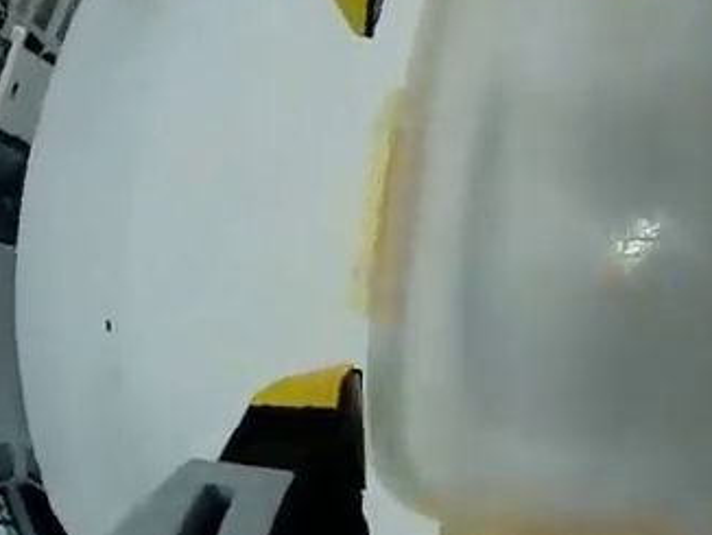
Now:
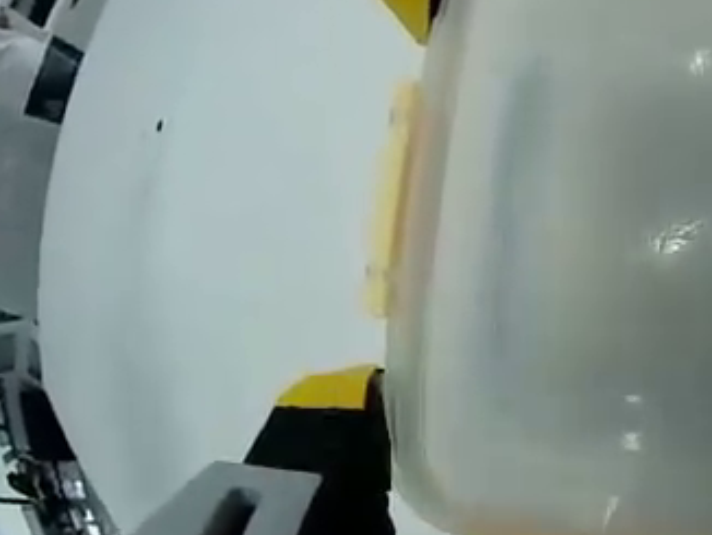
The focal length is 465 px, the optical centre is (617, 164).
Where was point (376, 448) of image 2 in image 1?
on the gripper
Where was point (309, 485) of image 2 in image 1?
on the gripper
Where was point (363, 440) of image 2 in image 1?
on the gripper
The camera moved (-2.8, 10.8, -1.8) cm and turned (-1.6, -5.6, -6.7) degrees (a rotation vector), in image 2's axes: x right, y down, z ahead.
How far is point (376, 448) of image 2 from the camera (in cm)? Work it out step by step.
In image 1: it moves with the camera, so can't triangulate
Depth by eye ≈ 7.2 cm
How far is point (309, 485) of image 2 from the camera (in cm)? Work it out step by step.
In image 1: it moves with the camera, so can't triangulate
Depth by eye ≈ 4.9 cm
